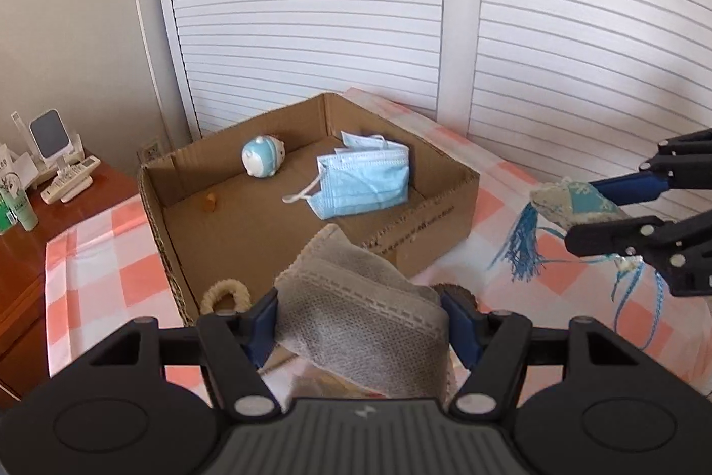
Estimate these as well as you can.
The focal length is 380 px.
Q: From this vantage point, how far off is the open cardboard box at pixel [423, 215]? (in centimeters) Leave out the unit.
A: 28
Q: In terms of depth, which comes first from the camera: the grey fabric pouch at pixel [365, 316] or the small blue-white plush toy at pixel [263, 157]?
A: grey fabric pouch
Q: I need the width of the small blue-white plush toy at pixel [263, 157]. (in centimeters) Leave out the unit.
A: 5
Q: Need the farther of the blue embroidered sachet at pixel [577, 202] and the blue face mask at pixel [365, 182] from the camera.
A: blue face mask
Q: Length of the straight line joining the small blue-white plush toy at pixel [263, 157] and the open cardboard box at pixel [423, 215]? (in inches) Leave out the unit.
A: 8
